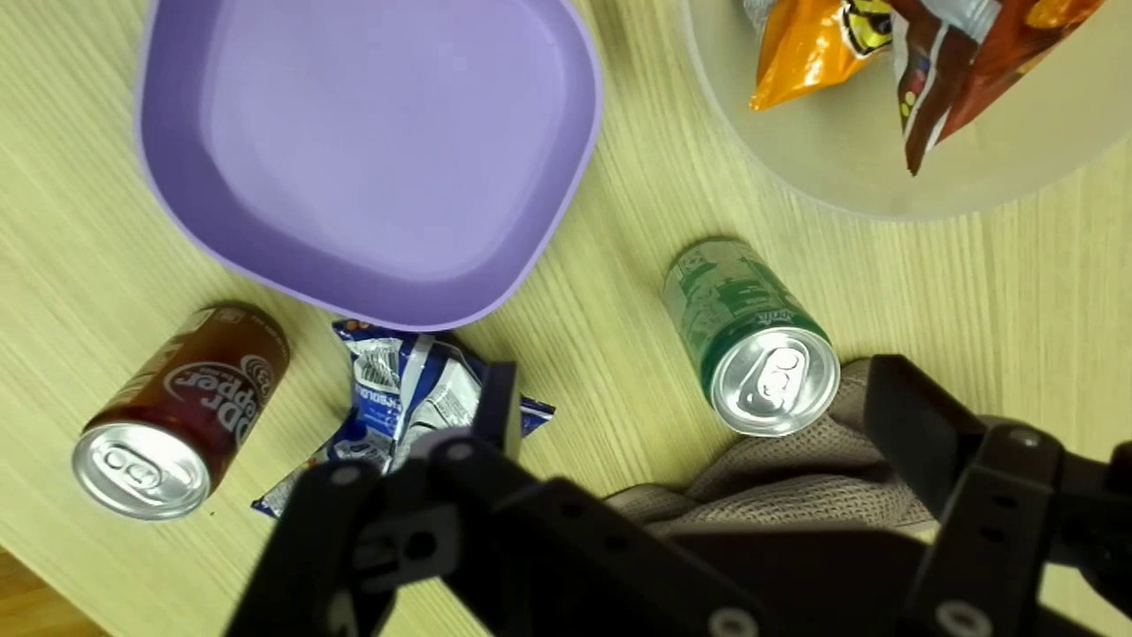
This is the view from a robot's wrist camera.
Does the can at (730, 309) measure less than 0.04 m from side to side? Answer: No
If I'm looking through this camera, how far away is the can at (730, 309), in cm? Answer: About 27.6 cm
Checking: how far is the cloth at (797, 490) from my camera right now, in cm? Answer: About 36.4 cm
